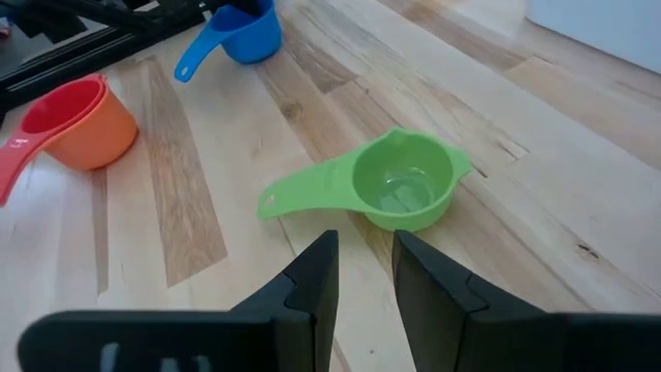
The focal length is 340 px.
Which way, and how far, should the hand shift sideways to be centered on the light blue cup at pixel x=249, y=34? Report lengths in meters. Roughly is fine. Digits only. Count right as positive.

-0.10

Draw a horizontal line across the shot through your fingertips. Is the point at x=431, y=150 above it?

Yes

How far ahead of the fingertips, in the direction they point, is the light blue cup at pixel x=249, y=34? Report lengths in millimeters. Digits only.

297

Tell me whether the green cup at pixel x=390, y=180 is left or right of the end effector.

right

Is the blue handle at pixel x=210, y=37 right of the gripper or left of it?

left

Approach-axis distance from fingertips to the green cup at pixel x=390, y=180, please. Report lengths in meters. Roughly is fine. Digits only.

0.13

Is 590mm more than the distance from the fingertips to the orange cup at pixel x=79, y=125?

Yes

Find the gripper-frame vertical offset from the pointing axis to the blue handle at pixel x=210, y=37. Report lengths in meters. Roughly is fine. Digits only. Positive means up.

0.08

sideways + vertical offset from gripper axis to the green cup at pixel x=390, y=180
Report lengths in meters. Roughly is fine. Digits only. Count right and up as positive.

[0.03, -0.02]

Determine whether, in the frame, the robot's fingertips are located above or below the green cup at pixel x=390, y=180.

Below

